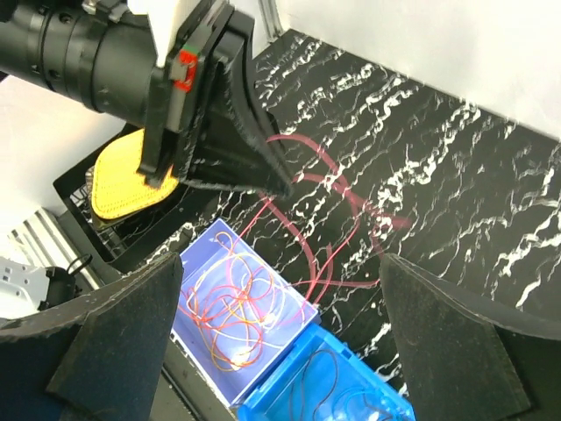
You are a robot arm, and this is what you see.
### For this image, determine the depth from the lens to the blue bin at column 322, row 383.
I'd estimate 485 millimetres.

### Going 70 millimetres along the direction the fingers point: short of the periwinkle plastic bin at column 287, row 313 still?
yes

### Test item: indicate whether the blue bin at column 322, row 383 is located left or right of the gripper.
I'd say right.

